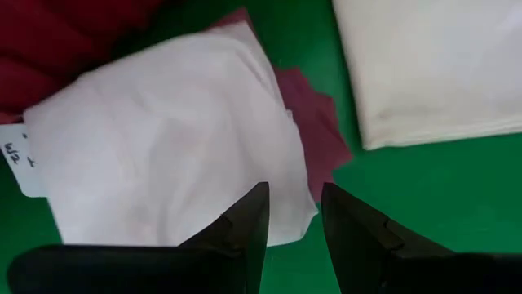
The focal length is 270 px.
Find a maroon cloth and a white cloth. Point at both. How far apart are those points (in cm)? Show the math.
Maroon cloth: pixel (60, 33), depth ≈ 13.6 cm
White cloth: pixel (160, 137), depth ≈ 12.8 cm
Difference in the image plane ≈ 7.8 cm
Depth difference = 13.6 − 12.8 = 0.8 cm
Total distance = √(difference in the image plane² + depth difference²) = √(7.8² + 0.8²) = 7.8 cm
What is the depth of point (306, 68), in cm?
17.0
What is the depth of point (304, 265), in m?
0.16
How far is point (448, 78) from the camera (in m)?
0.16
